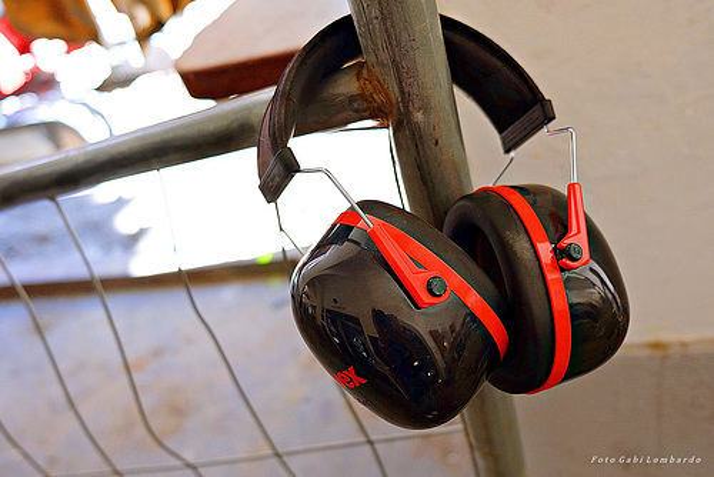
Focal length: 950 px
Between the black padded headband at (464, 67) and the black ear cup at (391, 324), which is further from where the shot was taken? -> black padded headband
Between the point at (409, 100) and the ear defender at (453, 279), which is further from where the shot was taken? -> point at (409, 100)
Between the point at (319, 290) and the point at (444, 112), which is further from where the shot was taken? -> point at (444, 112)
Between the red trim on ear cup at (550, 282) and the point at (417, 134), which is further from where the shot was taken? -> point at (417, 134)
